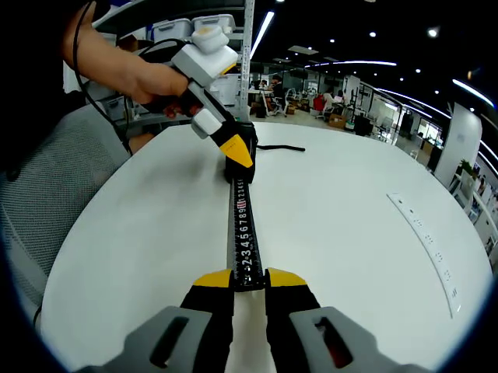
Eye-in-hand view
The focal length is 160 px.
[request] Determine whether the tape measure at pixel column 247, row 270 is wider than 50 millimetres.
1. Yes 2. No
[reply] 2.
